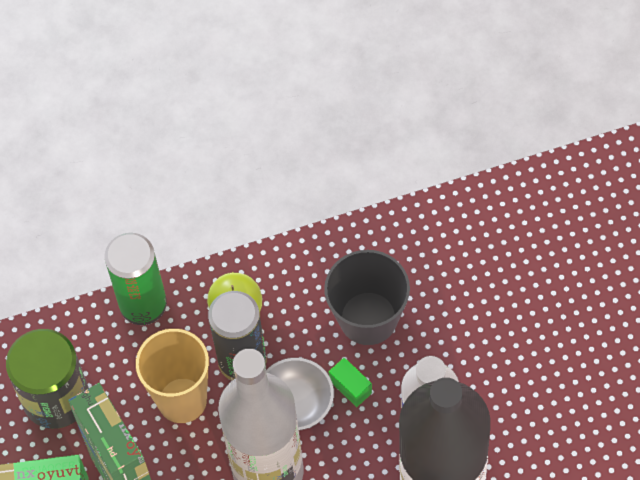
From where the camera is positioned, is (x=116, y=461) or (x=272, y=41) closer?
(x=116, y=461)

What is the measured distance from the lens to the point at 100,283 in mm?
3276

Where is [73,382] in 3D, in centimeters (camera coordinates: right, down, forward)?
(-25.9, 14.9, 223.0)

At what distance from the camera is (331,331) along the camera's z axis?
7.678 feet

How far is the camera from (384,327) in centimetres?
226.9

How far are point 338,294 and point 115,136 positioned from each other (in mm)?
1144

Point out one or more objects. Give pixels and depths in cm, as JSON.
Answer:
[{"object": "bottle", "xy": [260, 423], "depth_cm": 207.1}, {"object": "block", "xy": [350, 382], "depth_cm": 228.1}]

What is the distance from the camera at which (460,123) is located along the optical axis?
11.066 feet

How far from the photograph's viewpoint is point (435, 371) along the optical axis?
2.139 meters

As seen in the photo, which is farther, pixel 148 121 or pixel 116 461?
pixel 148 121

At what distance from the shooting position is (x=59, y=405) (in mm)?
2245

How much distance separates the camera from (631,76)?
339.8 centimetres

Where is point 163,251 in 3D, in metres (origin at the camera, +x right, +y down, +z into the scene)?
(-0.243, 0.018, 3.296)

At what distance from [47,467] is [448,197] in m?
0.551

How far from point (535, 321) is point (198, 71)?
1233 millimetres

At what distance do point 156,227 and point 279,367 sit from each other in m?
1.045

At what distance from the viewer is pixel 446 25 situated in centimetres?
345.2

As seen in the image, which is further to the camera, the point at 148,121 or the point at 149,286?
the point at 148,121
